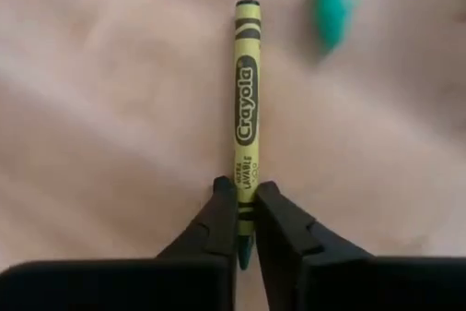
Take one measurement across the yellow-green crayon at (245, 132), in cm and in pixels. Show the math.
Real size ~ 8.7 cm
Opposite edges: (243, 269), (248, 0)
Size in the image = sqrt((248 - 243)**2 + (269 - 0)**2) = 269 px
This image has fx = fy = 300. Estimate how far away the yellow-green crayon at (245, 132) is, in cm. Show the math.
Depth = focal length * real size / size in the image = 300 * 8.7 / 269 = 9.7 cm
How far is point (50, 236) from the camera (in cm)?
10.9
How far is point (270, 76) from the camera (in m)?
0.096
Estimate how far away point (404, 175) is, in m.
0.097
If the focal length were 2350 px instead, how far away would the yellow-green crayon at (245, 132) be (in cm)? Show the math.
Depth = focal length * real size / size in the image = 2350 * 8.7 / 269 = 76.0 cm
